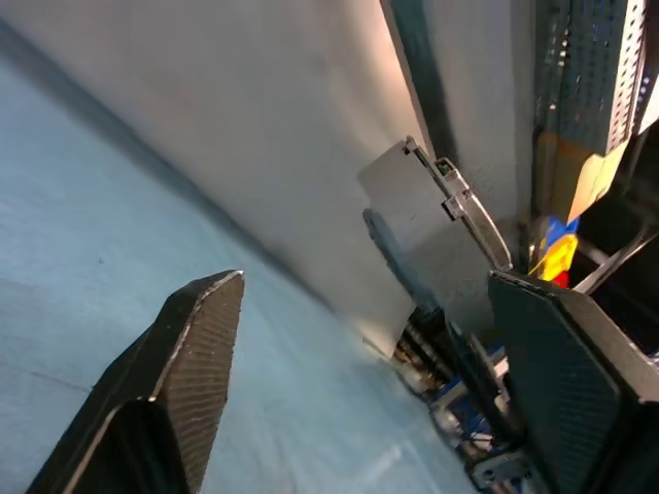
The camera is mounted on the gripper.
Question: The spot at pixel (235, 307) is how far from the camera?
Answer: 100 mm

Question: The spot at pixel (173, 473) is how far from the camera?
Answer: 65 mm

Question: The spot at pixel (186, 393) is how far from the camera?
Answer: 68 mm

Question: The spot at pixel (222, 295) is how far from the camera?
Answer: 89 mm

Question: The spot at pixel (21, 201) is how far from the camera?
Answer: 243 mm

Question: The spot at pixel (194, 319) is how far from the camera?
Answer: 73 mm

